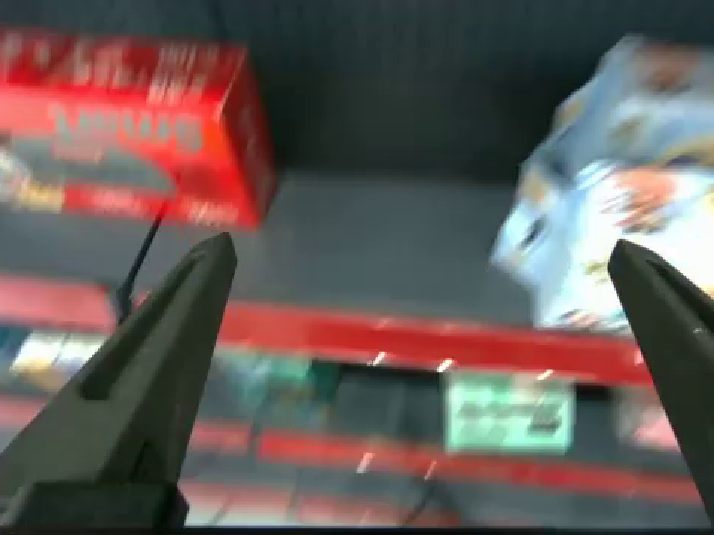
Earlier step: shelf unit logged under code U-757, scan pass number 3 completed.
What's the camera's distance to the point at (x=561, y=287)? I'd say 12.3 inches.
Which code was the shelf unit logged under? The shelf unit was logged under code U-757.
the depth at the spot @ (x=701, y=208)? 10.6 inches, roughly.
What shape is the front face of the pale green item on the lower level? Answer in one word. Rectangular
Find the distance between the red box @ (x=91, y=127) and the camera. It's 13.4 inches away.
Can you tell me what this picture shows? A blurry view between two dark gripper fingers of dark shelves with red front edges, holding a red box, light blue and white packaging, and other items below.
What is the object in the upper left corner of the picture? A red box
